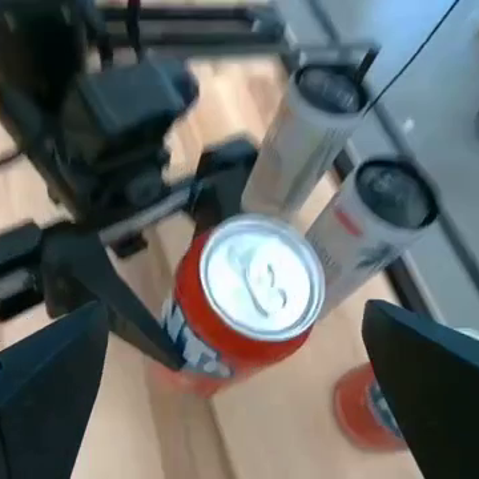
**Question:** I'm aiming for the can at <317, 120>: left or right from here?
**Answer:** Right.

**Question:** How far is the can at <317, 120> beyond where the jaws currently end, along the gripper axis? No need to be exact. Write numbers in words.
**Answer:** Two hundred six millimetres.

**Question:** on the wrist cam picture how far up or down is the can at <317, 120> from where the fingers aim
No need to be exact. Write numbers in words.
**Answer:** Up: thirty-one millimetres.

